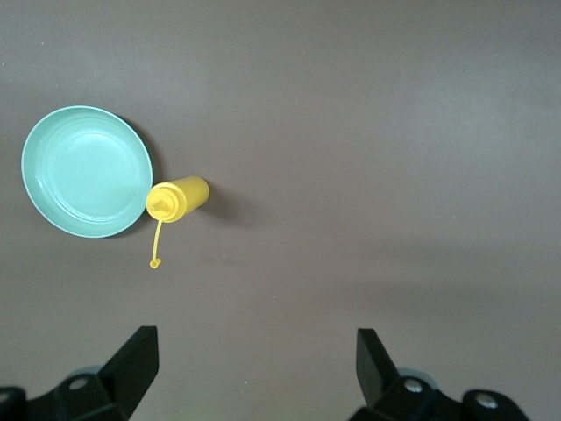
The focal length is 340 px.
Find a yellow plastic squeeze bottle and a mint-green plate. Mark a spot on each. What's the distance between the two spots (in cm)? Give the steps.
Yellow plastic squeeze bottle: at (172, 199), depth ≈ 38.5 cm
Mint-green plate: at (86, 167), depth ≈ 52.3 cm
Difference in the image plane ≈ 18.8 cm
Depth difference = 52.3 - 38.5 = 13.8 cm
Distance = √(difference in the image plane² + depth difference²) = √(18.8² + 13.8²) = 23.3 cm
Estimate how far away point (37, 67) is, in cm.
50.4
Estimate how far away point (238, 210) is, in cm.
53.6
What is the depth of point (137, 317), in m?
0.58
